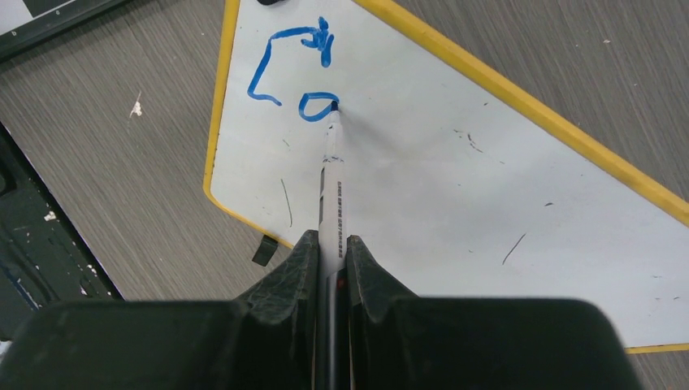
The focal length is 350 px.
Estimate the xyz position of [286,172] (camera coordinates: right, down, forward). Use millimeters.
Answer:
(-33, -16, 214)

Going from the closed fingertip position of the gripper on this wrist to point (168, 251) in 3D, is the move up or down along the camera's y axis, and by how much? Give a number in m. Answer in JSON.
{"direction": "down", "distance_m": 0.028}

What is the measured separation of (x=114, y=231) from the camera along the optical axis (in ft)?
0.990

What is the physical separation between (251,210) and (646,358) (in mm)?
420

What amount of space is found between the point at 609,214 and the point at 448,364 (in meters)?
0.158

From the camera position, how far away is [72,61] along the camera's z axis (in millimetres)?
283

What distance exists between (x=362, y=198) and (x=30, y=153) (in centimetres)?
28.6

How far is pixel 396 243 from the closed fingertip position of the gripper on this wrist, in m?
0.091

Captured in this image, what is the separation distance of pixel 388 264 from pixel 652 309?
0.149 metres

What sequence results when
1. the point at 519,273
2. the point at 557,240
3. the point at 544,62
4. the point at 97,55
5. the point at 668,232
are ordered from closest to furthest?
the point at 668,232
the point at 557,240
the point at 519,273
the point at 97,55
the point at 544,62

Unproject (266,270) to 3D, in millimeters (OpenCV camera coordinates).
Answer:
(-66, 64, 315)

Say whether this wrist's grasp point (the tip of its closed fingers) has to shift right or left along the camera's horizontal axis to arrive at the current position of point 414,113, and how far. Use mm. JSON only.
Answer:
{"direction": "right", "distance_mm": 34}

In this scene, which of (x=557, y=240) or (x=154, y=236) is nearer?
(x=557, y=240)

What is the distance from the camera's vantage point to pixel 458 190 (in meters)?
0.172

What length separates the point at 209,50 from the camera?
290 mm

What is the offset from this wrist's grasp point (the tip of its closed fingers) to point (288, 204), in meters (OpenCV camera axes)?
(-0.032, -0.015, 0.093)

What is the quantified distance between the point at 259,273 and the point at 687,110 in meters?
0.426

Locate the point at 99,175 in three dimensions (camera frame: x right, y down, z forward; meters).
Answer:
(-0.204, -0.021, 0.295)

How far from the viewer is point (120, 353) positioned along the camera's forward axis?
3.2cm

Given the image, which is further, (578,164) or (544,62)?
(544,62)

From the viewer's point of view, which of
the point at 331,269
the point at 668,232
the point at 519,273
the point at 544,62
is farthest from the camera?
the point at 544,62

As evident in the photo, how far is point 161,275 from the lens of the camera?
0.309m

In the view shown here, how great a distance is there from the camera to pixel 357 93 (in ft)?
0.492

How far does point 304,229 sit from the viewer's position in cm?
26.2

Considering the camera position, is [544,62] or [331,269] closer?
[331,269]

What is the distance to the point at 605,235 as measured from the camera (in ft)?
0.519
